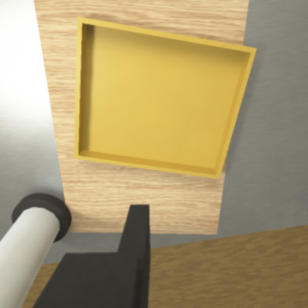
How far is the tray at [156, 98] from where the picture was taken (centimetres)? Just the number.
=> 36.1
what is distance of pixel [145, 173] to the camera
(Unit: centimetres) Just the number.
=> 41.3
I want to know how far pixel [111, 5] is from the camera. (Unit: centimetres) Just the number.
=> 31.9
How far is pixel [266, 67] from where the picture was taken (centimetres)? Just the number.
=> 34.3
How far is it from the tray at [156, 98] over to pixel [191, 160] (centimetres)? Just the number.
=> 10.6
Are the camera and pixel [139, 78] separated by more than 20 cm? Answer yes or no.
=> Yes
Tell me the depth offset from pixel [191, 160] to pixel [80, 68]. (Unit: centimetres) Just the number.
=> -7.0
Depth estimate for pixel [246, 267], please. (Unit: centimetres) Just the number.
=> 174.6
